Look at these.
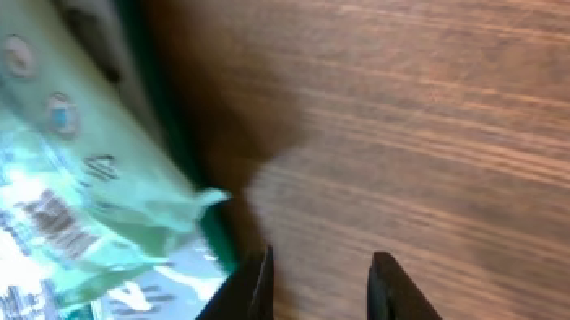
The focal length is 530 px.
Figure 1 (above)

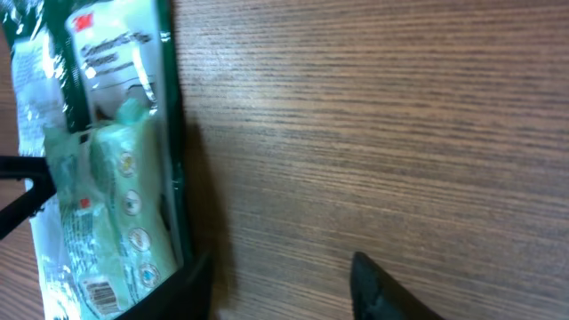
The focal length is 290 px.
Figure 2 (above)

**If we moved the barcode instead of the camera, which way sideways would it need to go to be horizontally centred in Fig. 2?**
Right.

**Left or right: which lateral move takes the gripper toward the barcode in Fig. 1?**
Left.

